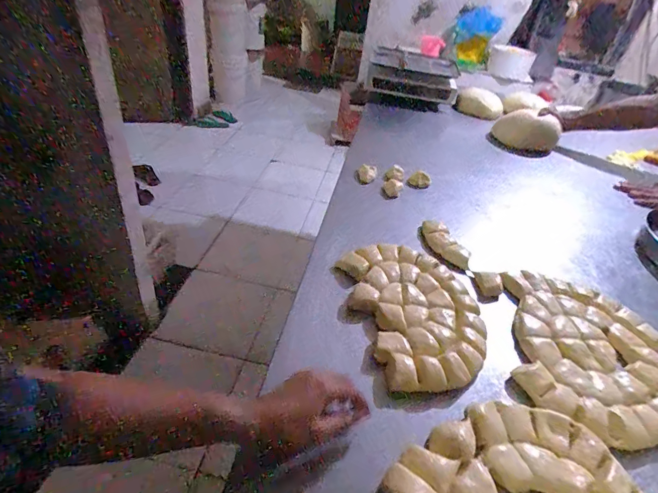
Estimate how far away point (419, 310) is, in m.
0.578
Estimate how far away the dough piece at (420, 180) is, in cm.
92.3
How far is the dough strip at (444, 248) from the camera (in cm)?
74.2
